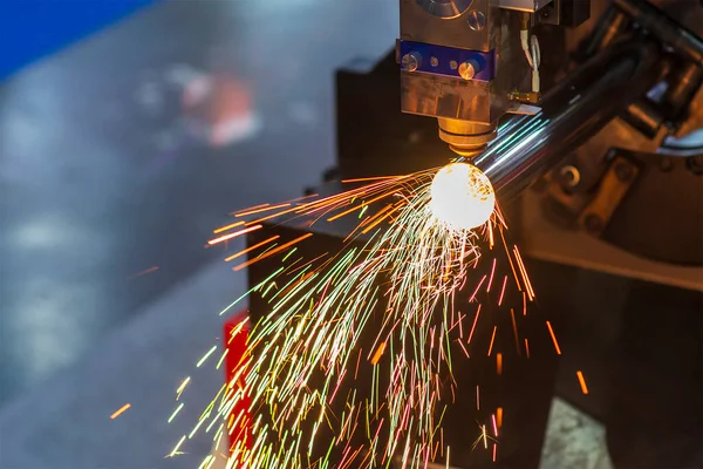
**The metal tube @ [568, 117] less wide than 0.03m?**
no

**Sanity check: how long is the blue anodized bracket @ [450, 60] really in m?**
about 0.07m

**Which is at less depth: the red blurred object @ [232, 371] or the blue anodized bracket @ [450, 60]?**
the blue anodized bracket

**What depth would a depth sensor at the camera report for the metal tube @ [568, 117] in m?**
about 1.24m

